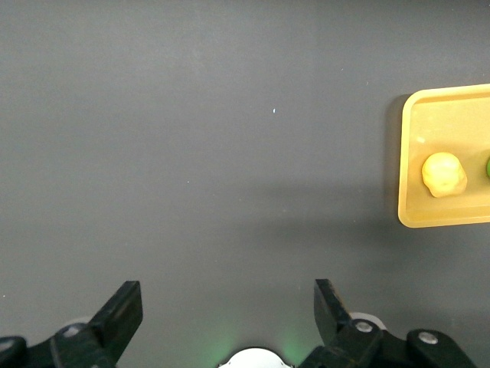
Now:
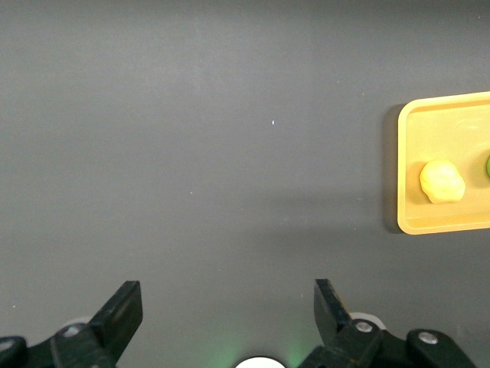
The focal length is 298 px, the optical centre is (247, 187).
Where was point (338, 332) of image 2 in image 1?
on the gripper
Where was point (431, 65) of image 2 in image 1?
[438, 54]
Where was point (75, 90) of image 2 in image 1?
[66, 71]
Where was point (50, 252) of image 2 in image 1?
[41, 241]
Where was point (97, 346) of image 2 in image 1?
on the gripper
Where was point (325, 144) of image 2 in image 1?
[327, 134]
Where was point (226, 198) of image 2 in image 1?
[224, 188]
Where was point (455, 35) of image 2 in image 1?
[464, 23]
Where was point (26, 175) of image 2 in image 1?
[14, 161]
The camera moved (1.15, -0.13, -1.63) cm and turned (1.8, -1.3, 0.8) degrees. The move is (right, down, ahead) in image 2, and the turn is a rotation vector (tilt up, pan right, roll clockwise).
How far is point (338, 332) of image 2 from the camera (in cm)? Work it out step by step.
Match in image 1: it moves with the camera, so can't triangulate
Depth ≈ 11.3 cm
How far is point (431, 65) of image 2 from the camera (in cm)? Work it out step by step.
Match in image 1: (438, 54)
Lens distortion: small
Corrected for the turn = (438, 54) rotated by (-1.8, 1.3, -0.8) degrees = (443, 61)
Shift in x = 443 - 431 = 12 px
Pixels from centre = 443 - 247 = 196 px
Depth = (focal length · move right - pixels from centre · move ahead) / shift = (298 · 1.15 - 196 · (-1.63)) / 12 = (342.7 - (-319.48)) / 12 = 662.18 / 12 = 55.2 cm
